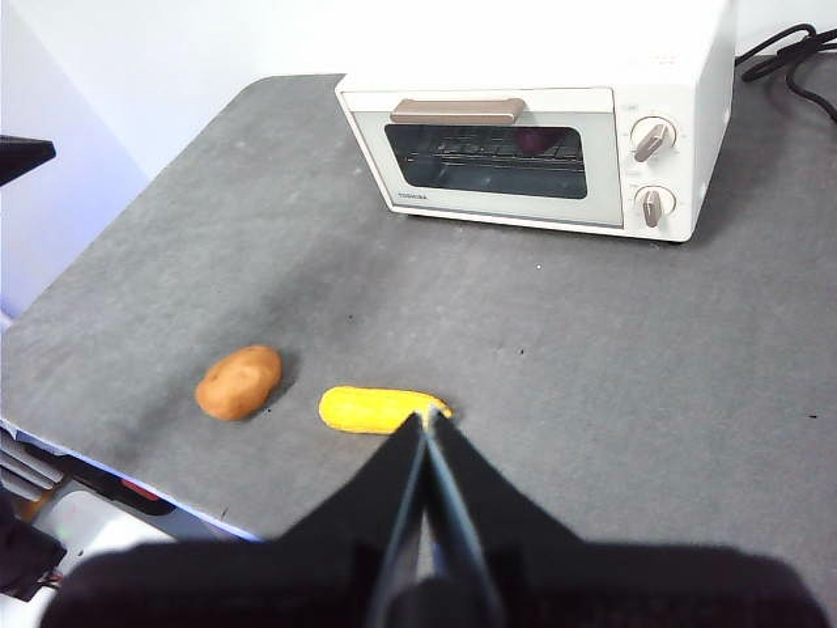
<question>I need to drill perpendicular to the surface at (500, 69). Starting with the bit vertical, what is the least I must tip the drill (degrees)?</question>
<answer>1</answer>
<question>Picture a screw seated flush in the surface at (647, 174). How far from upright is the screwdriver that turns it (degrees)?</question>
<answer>90</answer>
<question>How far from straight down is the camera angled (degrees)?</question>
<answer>43</answer>
